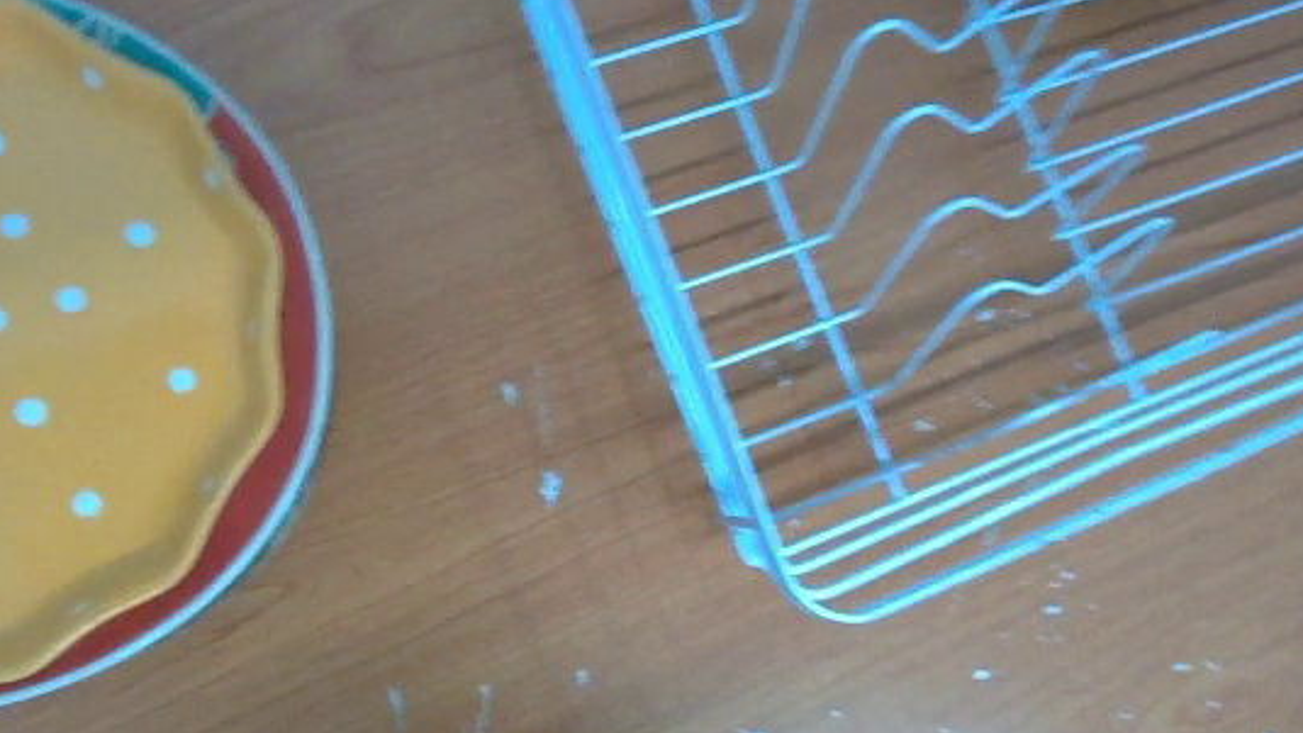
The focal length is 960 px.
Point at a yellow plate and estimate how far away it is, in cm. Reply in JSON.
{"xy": [84, 264], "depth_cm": 27.6}
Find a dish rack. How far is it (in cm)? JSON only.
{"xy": [1014, 225], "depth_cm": 39.5}
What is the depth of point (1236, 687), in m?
0.398
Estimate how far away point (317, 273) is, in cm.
29.0
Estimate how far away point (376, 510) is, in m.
0.343
